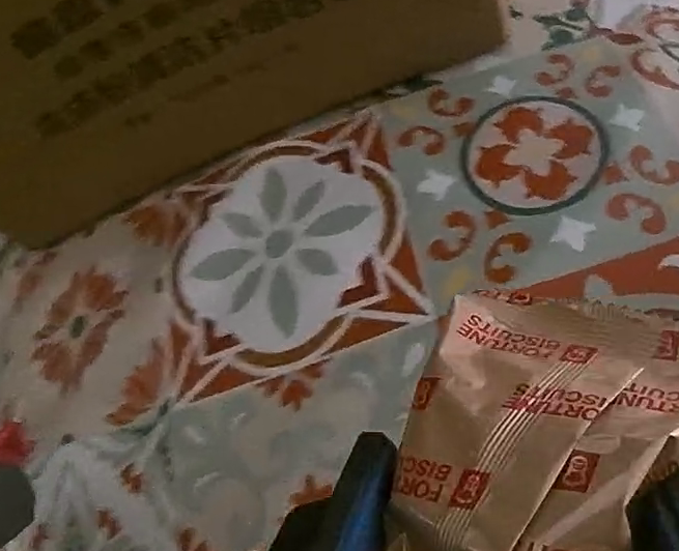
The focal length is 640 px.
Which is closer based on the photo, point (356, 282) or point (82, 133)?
point (356, 282)

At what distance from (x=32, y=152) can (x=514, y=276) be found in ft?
0.622

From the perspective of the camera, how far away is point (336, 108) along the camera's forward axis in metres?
0.249

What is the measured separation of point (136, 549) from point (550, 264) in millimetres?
155

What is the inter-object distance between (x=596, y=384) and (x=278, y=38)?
0.168m

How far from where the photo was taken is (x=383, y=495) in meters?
0.100

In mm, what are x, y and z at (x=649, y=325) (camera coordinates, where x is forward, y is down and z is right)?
(104, 9, 55)

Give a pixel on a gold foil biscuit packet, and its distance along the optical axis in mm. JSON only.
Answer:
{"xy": [549, 468], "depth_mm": 88}

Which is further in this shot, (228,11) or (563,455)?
(228,11)

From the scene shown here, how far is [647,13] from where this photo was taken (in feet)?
0.724

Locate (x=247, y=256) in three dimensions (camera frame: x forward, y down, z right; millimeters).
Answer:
(224, -7, -33)

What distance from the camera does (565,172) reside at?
0.193 m

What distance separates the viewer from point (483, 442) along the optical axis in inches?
3.79

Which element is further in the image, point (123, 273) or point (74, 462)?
point (123, 273)

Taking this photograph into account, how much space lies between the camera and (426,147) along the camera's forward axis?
0.221 m

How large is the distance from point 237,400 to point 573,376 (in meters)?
0.120

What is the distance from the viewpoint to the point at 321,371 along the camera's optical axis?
0.188 meters

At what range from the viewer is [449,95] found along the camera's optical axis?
23.2 centimetres
